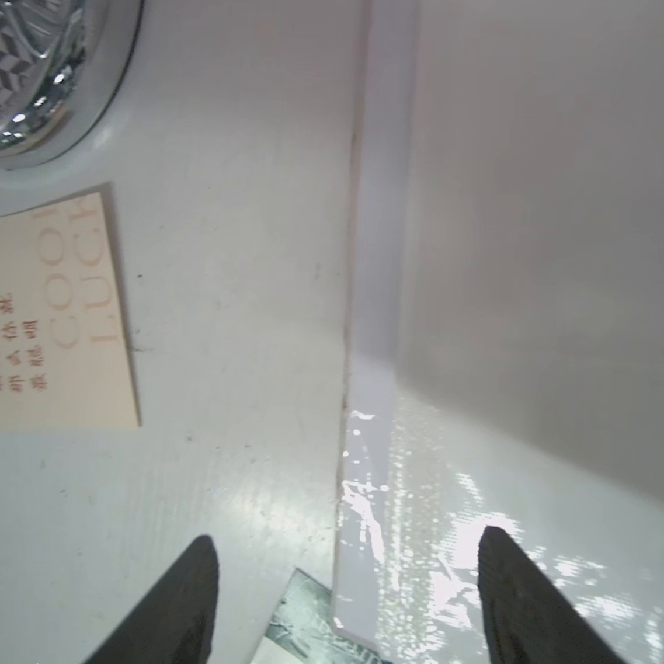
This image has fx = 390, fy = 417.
**how far is the thin white open book off the gripper line vertically in the hand cam**
I'd say 5.4 cm up.

**How much distance separates the camera from the thin white open book?**
That's 12.8 cm.

**Does the cream printed card lie on the left-hand or right-hand side of the gripper?**
Left, no doubt.

